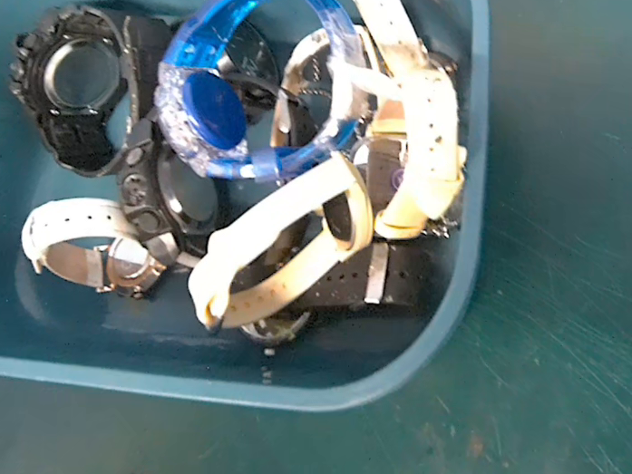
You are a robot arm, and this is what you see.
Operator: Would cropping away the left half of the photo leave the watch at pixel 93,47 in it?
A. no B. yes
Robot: A. no
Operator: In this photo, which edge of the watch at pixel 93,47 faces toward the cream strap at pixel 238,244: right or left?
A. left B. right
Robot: B. right
